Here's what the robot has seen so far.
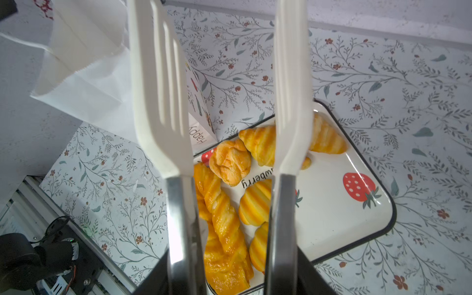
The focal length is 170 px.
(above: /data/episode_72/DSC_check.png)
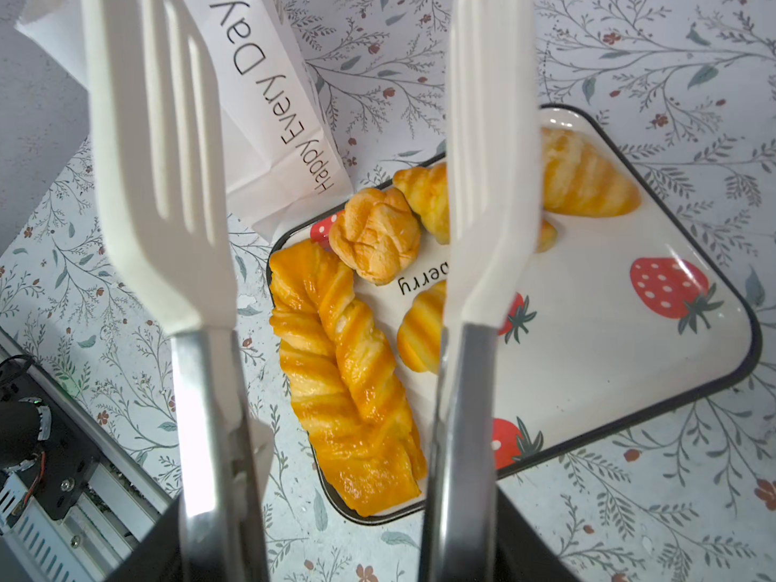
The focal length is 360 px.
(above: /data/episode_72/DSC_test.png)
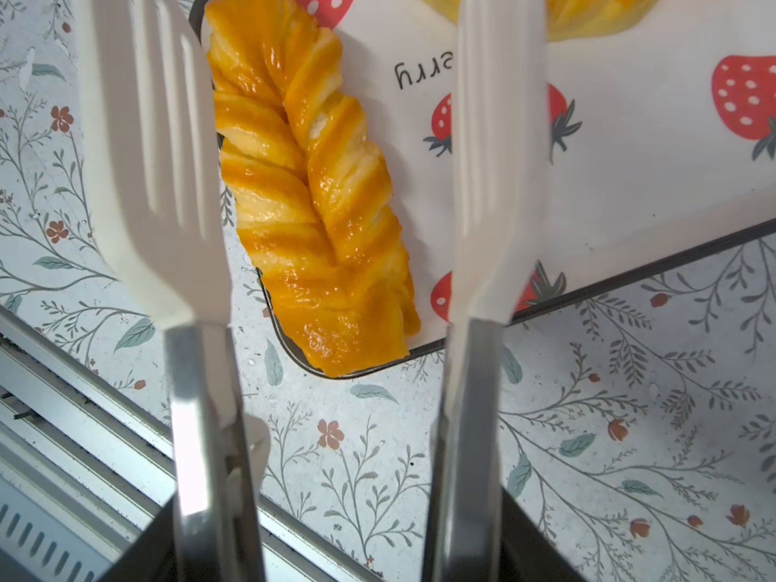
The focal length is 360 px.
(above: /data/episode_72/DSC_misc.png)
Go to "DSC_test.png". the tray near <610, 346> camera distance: 29.1 cm
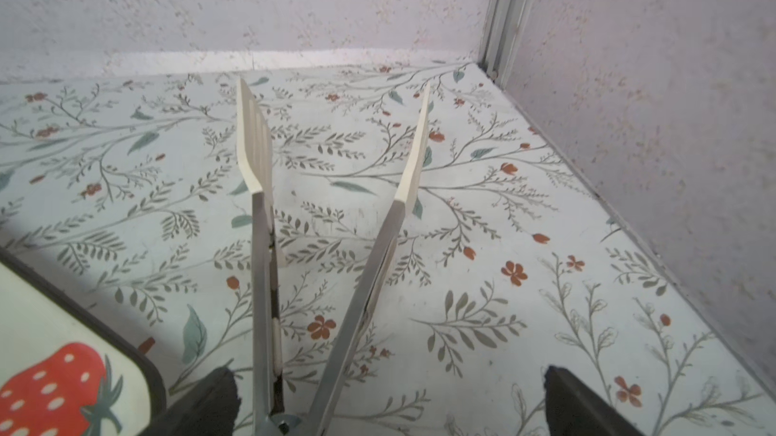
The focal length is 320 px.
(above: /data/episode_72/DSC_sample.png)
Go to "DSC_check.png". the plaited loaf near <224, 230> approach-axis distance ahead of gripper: 14.1 cm
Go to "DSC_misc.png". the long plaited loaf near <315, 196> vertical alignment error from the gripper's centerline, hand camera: 2.3 cm up
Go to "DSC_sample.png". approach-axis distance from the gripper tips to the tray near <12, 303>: 7.2 cm
